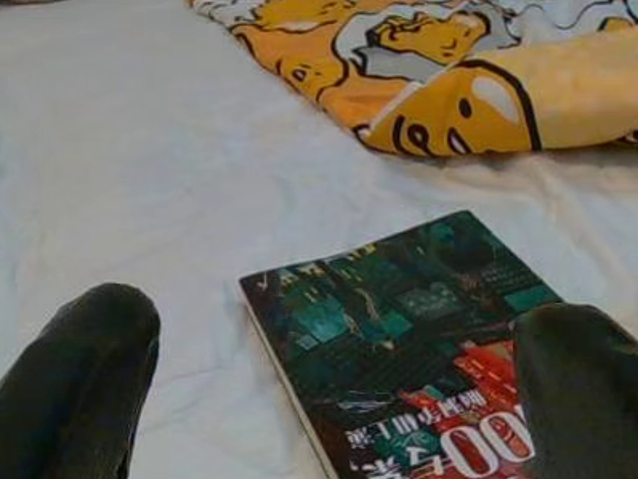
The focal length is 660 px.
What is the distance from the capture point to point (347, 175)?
45.8cm

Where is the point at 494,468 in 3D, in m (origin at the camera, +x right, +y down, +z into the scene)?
(0.066, 0.087, 0.247)

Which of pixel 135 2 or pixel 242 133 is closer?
pixel 242 133

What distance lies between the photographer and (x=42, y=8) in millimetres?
918

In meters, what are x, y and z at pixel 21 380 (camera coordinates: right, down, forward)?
(-0.033, 0.016, 0.070)

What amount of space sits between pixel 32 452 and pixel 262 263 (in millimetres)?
322

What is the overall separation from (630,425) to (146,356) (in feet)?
0.213

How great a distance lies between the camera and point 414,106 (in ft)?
1.516

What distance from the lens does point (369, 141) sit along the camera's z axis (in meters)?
0.483

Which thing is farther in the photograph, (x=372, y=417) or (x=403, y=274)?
(x=403, y=274)

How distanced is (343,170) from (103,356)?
0.394 m

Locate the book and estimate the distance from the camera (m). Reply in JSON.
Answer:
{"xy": [417, 356], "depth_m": 0.297}

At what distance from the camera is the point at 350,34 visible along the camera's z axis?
66.5 cm

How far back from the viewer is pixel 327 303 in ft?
1.081

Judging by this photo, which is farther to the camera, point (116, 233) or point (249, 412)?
point (116, 233)

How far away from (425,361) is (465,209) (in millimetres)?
144

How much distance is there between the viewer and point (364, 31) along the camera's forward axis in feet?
2.187

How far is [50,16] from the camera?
34.42 inches
